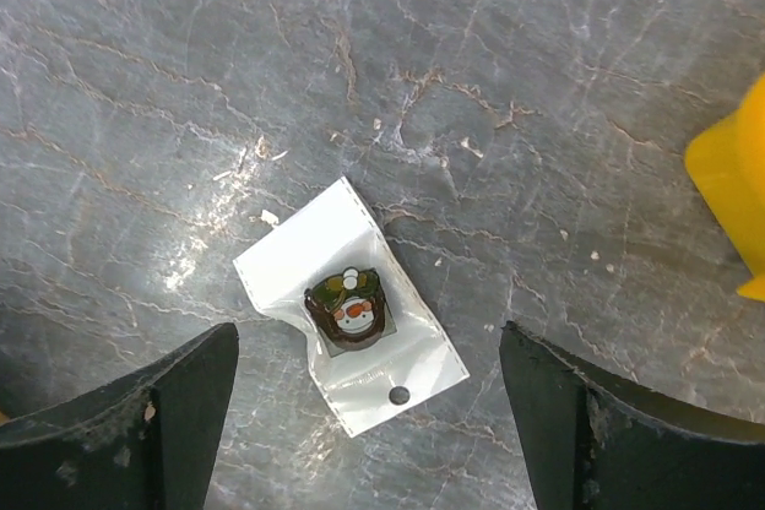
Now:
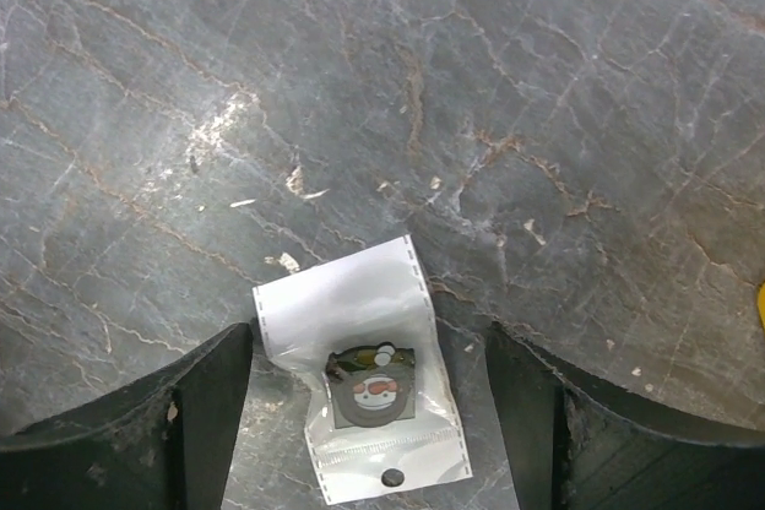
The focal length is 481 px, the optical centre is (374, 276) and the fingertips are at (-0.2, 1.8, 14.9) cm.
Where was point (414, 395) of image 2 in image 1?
[389, 309]
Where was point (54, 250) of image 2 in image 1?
[79, 247]
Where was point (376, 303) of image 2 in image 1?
[333, 238]
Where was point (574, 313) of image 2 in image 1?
[524, 212]
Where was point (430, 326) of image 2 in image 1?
[383, 245]
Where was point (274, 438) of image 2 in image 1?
[285, 378]
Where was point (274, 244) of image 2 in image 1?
[253, 204]
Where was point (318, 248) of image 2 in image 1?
[290, 200]
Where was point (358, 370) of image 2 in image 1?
[333, 299]
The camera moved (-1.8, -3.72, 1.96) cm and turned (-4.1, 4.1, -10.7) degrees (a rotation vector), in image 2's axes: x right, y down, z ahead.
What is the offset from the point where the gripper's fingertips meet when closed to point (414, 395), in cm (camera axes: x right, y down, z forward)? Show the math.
In image 1: (389, 309)
Lens distortion: small
Corrected for the turn = (389, 309) rotated by (4.1, -4.1, 10.7) degrees = (352, 274)
Disparity in y = 274 - 395 = -121 px
Pixels from centre = 274 - 276 = -2 px
Depth = (focal length · move down - pixels from centre · move ahead) / disparity = (481 · (-3.72) - (-2) · 1.96) / (-121) = (-1789.32 - (-3.92)) / (-121) = -1785.4 / (-121) = 14.8 cm
Right of the camera = (x - centre x) · depth / focal length = (414 - 374) · 14.8 / 481 = 1.2 cm
Down from the camera = (y - centre y) · depth / focal length = (395 - 276) · 14.8 / 481 = 3.7 cm
From the fingertips = (right, down, depth) - fingertips = (1.2, 3.7, 14.8) - (-0.2, 1.8, 14.9) = (1.4, 1.9, -0.1) cm
Between the fingers? maybe
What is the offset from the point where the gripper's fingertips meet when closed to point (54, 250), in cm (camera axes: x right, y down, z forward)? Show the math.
In image 1: (79, 247)
Lens distortion: small
Corrected for the turn = (79, 247) rotated by (4.1, -4.1, 10.7) degrees = (40, 149)
Disparity in y = 149 - 250 = -101 px
Pixels from centre = 149 - 276 = -127 px
Depth = (focal length · move down - pixels from centre · move ahead) / disparity = (481 · (-3.72) - (-127) · 1.96) / (-101) = (-1789.32 - (-248.92)) / (-101) = -1540.4 / (-101) = 15.3 cm
Right of the camera = (x - centre x) · depth / focal length = (54 - 374) · 15.3 / 481 = -10.2 cm
Down from the camera = (y - centre y) · depth / focal length = (250 - 276) · 15.3 / 481 = -0.8 cm
From the fingertips = (right, down, depth) - fingertips = (-10.2, -0.8, 15.3) - (-0.2, 1.8, 14.9) = (-10.0, -2.6, 0.4) cm
Between the fingers? no
